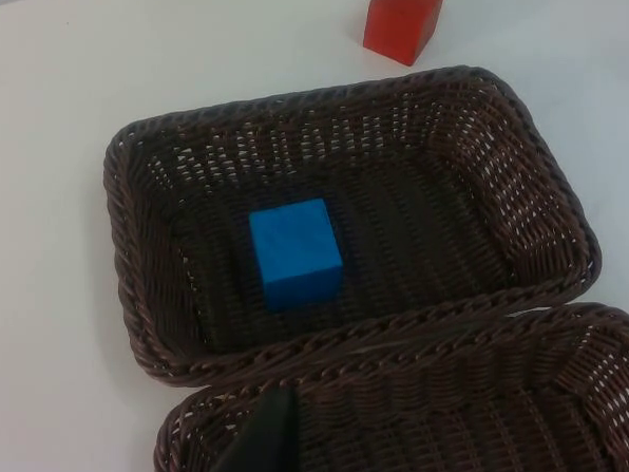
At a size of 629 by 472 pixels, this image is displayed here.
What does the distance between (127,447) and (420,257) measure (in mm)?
230

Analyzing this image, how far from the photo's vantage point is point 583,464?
0.394 meters

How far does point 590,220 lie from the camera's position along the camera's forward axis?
0.499 m

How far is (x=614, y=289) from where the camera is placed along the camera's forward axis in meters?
0.468

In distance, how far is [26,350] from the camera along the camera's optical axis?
0.419 meters

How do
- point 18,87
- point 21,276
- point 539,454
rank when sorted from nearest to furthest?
point 539,454, point 21,276, point 18,87

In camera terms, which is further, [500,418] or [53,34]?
[53,34]

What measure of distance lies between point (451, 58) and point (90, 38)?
314 millimetres

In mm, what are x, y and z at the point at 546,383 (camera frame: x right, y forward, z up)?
(149, 417, -95)

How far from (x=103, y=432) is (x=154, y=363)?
79 millimetres

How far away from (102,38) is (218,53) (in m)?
0.100

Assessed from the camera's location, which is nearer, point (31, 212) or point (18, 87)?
point (31, 212)

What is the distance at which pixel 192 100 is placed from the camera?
1.764 ft

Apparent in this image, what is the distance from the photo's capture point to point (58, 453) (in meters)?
0.388

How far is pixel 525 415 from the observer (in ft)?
1.340

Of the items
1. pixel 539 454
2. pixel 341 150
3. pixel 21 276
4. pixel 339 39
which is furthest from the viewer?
pixel 339 39

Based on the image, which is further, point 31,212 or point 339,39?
point 339,39

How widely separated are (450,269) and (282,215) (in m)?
0.132

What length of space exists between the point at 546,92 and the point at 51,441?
0.469 metres

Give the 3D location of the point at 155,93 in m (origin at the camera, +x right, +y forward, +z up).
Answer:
(-0.131, 0.540, 0.117)

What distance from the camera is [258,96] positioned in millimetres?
545

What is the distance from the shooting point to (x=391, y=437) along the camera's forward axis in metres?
0.397

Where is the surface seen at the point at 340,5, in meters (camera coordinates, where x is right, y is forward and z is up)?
(0.024, 0.609, 0.213)
